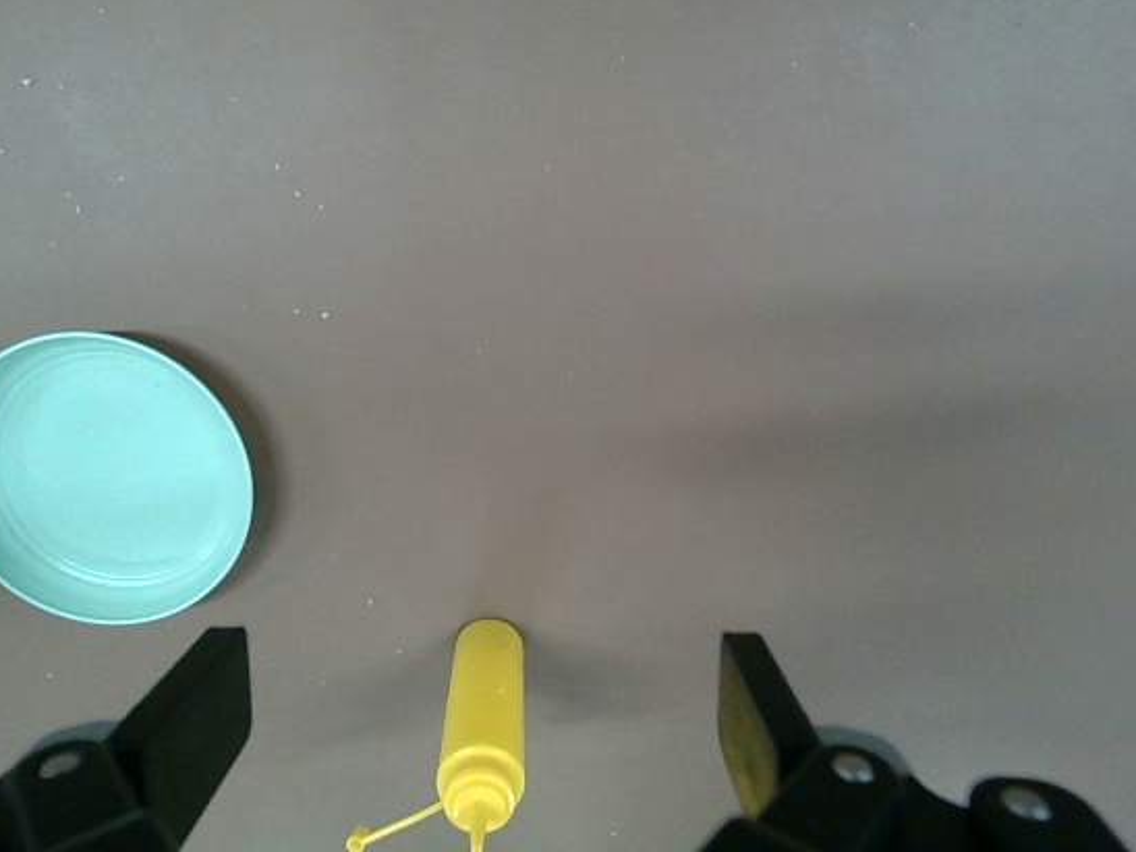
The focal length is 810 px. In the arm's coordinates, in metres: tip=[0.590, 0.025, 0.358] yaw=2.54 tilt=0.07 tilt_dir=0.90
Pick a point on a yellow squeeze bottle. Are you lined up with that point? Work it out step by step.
Yellow squeeze bottle: pixel (479, 780)
Going straight down, the gripper lands at: (526, 347)
Gap right in the picture: about -0.024 m
Gap up in the picture: about -0.198 m
Picture right, in the arm's axes = (cos(yaw), sin(yaw)) = (cos(2.54), sin(2.54)) = (-0.824, 0.566)
Picture up, in the arm's axes = (-sin(yaw), cos(yaw)) = (-0.566, -0.824)
Move = gap right * picture right + gap up * picture up = -0.024 * (-0.824, 0.566) + (-0.198) * (-0.566, -0.824) = (0.132, 0.150) m
Target = tip + move = (0.590, 0.025) + (0.132, 0.150) = (0.722, 0.175) m
Length of the move = sqrt(0.132^2 + 0.150^2) = 0.200 m
Lined up (within 0.02 m)? 0.200 >= 0.02, so no
